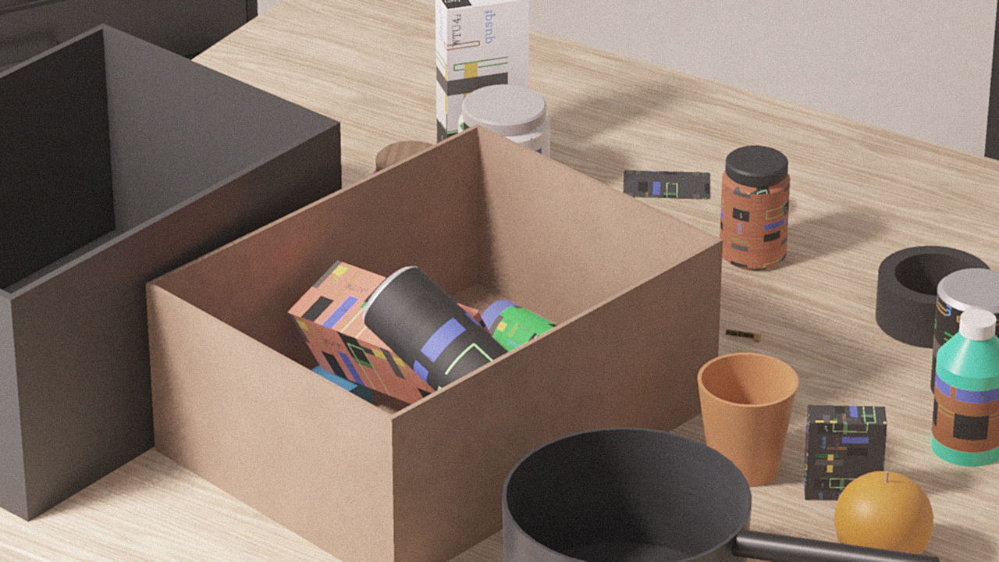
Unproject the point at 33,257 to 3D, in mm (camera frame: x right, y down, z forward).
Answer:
(-439, -22, 3345)

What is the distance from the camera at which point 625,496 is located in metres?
2.953

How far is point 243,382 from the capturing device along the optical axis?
2.963 metres

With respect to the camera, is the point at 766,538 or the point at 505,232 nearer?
the point at 766,538

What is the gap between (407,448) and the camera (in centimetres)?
286.2

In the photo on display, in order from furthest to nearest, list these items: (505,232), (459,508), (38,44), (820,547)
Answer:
(38,44), (505,232), (459,508), (820,547)

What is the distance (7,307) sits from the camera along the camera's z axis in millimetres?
2899

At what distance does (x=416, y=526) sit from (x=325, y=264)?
1.144 ft

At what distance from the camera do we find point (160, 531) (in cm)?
299.4

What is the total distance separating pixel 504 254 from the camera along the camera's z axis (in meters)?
3.293

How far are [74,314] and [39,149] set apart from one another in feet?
1.241

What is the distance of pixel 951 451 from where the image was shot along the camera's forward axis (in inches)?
121.18

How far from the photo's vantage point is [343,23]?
3808 mm

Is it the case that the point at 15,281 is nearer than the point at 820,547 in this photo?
No

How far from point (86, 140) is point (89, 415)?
0.411 meters

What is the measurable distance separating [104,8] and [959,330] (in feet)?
4.224

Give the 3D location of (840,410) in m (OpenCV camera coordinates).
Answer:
(0.289, 0.110, 3.010)
